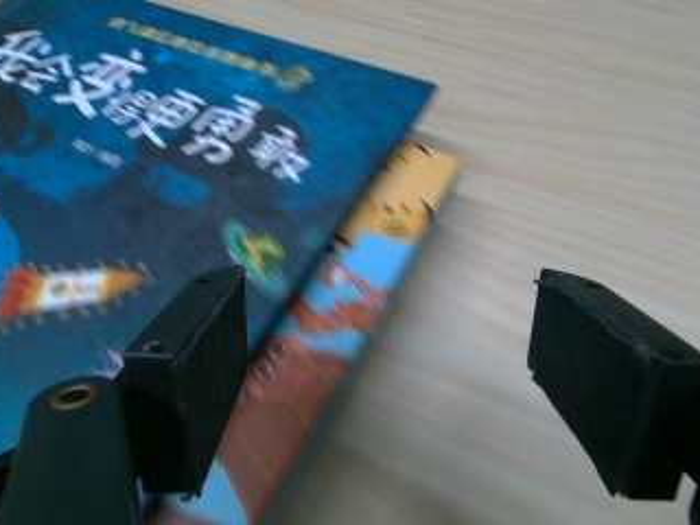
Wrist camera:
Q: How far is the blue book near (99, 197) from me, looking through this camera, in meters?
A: 0.162 m
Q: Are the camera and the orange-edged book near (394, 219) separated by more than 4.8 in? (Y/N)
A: Y
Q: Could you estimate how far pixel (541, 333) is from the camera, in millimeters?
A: 98 mm
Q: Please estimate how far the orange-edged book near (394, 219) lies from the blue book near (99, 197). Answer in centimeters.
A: 10.2 cm
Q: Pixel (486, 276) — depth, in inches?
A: 7.1 in
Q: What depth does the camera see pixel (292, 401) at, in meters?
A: 0.125 m
